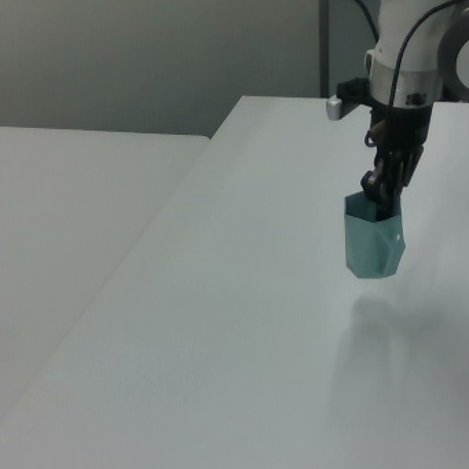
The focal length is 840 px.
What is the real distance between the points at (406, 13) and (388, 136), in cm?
16.1
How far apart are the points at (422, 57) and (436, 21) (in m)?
0.044
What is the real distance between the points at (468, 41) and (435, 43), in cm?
10.8
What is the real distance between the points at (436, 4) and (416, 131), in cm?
16.2
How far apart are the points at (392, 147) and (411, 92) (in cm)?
8.1
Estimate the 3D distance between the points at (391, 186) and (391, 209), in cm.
4.3
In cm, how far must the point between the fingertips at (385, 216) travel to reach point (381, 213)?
1.9
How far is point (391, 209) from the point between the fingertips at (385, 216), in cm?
2.4
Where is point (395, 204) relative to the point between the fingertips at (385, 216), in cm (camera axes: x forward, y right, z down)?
-1.7, 0.9, -1.5
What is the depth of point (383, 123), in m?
1.060
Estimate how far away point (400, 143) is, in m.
1.065
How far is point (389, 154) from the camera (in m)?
1.080
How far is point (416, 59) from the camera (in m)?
0.988
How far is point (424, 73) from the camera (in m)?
0.999
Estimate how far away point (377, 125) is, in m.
1.070
